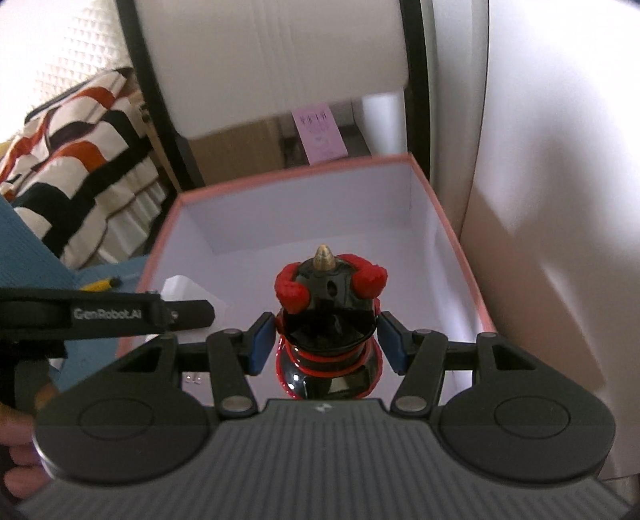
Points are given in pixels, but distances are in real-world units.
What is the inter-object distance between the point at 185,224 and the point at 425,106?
33.6 cm

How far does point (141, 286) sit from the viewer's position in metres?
0.251

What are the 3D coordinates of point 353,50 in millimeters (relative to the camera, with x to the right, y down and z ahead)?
(30, -222, 279)

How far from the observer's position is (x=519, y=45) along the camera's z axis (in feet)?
0.491

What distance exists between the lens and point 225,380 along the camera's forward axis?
0.213 ft

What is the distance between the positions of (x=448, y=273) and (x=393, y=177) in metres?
0.142

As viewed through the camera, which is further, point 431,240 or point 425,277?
point 425,277

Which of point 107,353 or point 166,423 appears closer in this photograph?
point 166,423

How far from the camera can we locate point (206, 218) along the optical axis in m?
0.371

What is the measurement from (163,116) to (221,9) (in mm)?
146

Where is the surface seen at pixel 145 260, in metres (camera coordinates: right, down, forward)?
(-0.315, 0.024, 0.446)

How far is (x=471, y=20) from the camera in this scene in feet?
0.606

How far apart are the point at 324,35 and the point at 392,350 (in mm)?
317

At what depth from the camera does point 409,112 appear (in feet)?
1.142

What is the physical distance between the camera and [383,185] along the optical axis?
0.352m

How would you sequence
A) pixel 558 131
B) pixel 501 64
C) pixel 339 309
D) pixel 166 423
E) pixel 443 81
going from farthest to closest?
pixel 443 81
pixel 501 64
pixel 558 131
pixel 339 309
pixel 166 423

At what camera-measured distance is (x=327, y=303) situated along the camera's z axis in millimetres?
120

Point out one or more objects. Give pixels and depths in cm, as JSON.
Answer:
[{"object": "striped bed", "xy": [80, 152], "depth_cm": 57.7}]
